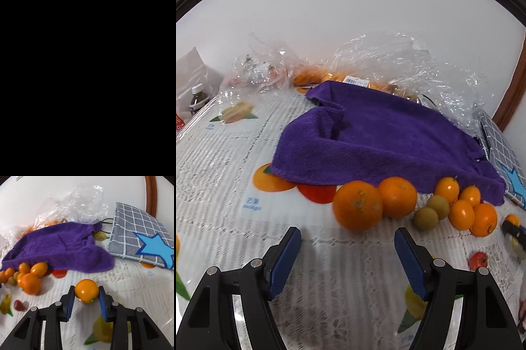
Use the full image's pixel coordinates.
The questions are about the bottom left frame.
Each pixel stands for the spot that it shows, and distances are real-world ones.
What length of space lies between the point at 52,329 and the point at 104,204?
0.341 m

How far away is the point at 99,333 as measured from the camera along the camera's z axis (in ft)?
0.262

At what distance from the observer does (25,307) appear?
11.2 cm

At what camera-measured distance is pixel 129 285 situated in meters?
0.127

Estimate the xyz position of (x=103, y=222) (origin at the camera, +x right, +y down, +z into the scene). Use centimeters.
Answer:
(7.3, -17.7, 32.2)

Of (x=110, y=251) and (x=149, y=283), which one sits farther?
(x=110, y=251)

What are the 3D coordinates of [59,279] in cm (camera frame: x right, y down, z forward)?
(-5.4, 3.3, 15.4)

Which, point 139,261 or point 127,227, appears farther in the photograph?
point 127,227

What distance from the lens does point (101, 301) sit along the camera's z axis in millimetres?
91

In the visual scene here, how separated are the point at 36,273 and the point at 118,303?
15.7 centimetres

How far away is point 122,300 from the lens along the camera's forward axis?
0.363ft

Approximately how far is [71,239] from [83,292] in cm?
19.1

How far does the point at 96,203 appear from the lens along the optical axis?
243mm

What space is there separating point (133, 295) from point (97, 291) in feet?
0.214

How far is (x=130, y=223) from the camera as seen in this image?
235 millimetres

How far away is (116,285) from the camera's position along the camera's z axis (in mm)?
131
